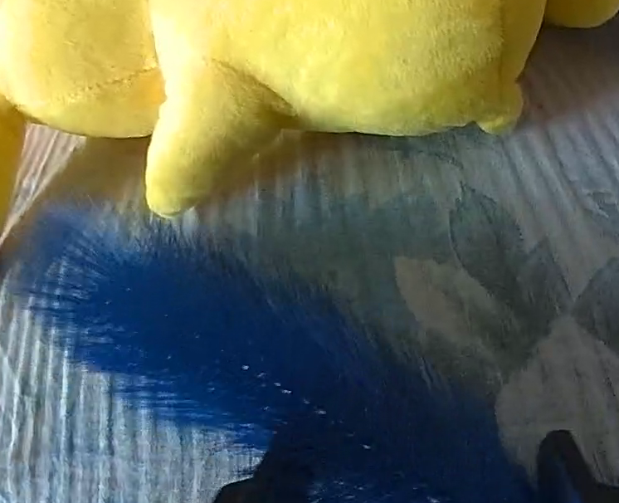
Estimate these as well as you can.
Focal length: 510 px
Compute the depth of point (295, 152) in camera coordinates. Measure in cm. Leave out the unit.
19.3

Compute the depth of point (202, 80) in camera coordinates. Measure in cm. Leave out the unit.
14.9

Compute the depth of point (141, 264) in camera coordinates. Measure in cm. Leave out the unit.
17.9

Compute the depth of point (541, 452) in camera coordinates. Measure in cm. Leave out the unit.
10.7

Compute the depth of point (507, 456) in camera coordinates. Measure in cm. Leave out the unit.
11.4

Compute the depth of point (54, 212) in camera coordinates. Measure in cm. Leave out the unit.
21.2

